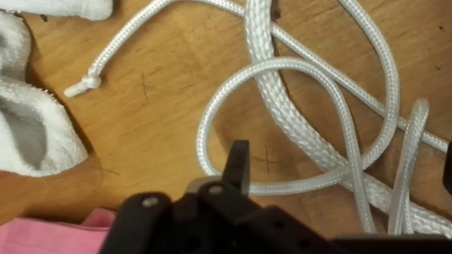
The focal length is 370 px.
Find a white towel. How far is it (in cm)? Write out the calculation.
Position in the image: (17, 137)
Endpoints: (22, 22), (22, 174)
Size in the image = 174 − 22 = 152 px
Actual size ≈ 9.1 cm
Distance = focal length × actual size / size in the image = 370 × 9.1 / 152 = 22.2 cm
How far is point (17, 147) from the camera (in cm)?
20.6
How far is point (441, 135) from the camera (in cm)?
19.5
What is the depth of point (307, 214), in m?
0.222
